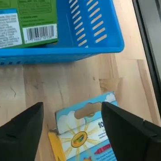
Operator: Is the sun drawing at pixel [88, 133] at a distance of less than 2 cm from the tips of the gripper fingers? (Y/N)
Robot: N
